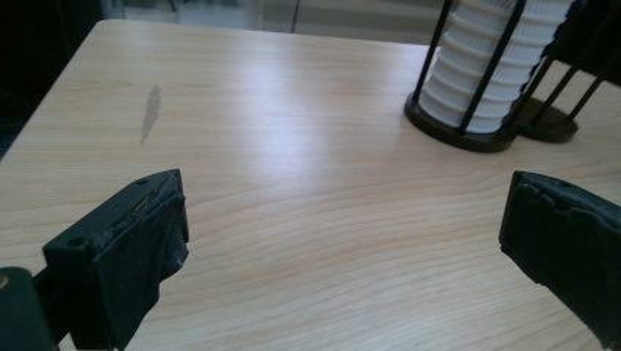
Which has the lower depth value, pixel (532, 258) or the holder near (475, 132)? Pixel (532, 258)
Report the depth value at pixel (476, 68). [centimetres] Approx. 25.1 centimetres
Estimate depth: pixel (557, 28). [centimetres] Approx. 23.9 centimetres
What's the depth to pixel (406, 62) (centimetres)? Approx. 46.0 centimetres
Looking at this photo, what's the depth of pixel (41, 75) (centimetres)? Approx. 104.9 centimetres
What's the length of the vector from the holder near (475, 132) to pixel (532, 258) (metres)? Approx. 0.227 metres
